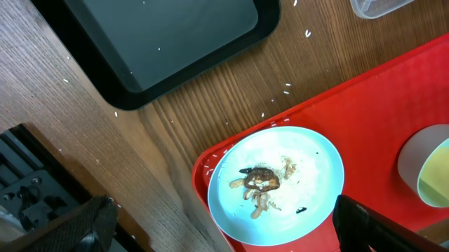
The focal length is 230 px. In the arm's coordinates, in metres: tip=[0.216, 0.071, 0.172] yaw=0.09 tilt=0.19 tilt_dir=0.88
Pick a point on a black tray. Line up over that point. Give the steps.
Black tray: at (161, 42)
Spot straight below the gripper: (203, 105)
Error right in the image ≈ -0.043 m
Error up in the image ≈ 0.070 m
Image right, in the arm's axes = (cos(yaw), sin(yaw)) = (cos(0.09), sin(0.09)) = (0.996, 0.090)
Image up, in the arm's axes = (-sin(yaw), cos(yaw)) = (-0.090, 0.996)
Move = error right * image right + error up * image up = -0.043 * (0.996, 0.090) + 0.070 * (-0.090, 0.996) = (-0.049, 0.066) m
New position = tip + move = (0.216, 0.071) + (-0.049, 0.066) = (0.167, 0.137) m
Distance to move = sqrt((-0.049)^2 + 0.066^2) = 0.082 m
Lined up already (within 0.02 m)? 0.082 >= 0.02, so no
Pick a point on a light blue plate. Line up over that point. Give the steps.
Light blue plate: at (313, 179)
Spot straight below the gripper: (203, 105)
Error right in the image ≈ 0.150 m
Error up in the image ≈ -0.107 m
Image right, in the arm's axes = (cos(yaw), sin(yaw)) = (cos(0.09), sin(0.09)) = (0.996, 0.090)
Image up, in the arm's axes = (-sin(yaw), cos(yaw)) = (-0.090, 0.996)
Move = error right * image right + error up * image up = 0.150 * (0.996, 0.090) + (-0.107) * (-0.090, 0.996) = (0.159, -0.093) m
New position = tip + move = (0.216, 0.071) + (0.159, -0.093) = (0.375, -0.022) m
Distance to move = sqrt(0.159^2 + (-0.093)^2) = 0.184 m
Lined up already (within 0.02 m)? 0.184 >= 0.02, so no
